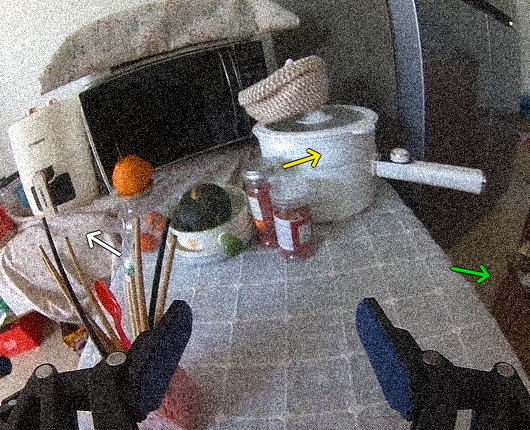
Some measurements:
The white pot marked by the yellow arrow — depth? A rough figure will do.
42 cm
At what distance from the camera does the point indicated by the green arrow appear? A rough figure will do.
64 cm
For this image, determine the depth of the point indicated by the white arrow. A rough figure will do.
58 cm
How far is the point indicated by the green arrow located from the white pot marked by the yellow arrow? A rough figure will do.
72 cm
